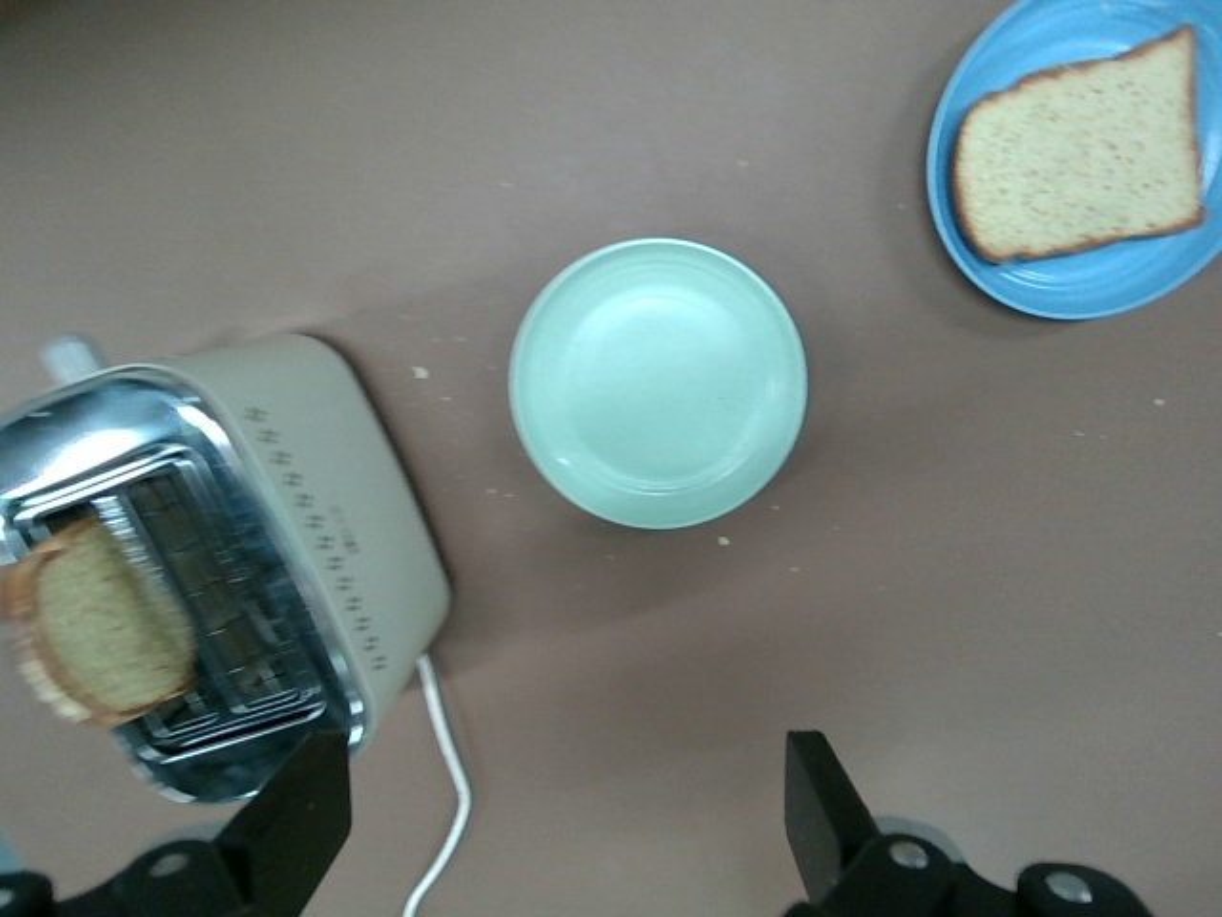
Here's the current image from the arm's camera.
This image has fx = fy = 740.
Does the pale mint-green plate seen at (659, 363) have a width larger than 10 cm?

Yes.

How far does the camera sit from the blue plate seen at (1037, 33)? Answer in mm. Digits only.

437

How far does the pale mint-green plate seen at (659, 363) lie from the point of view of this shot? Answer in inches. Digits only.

20.2

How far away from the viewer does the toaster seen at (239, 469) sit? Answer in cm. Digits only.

37.2

